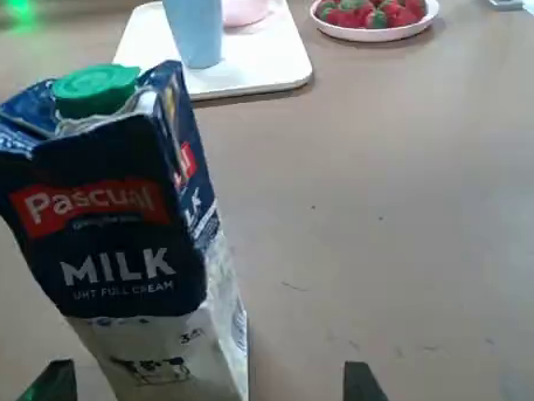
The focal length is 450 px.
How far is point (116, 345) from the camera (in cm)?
20.6
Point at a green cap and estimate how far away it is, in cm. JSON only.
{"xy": [98, 89], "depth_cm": 16.6}
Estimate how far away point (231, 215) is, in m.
0.392
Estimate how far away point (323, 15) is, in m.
0.658
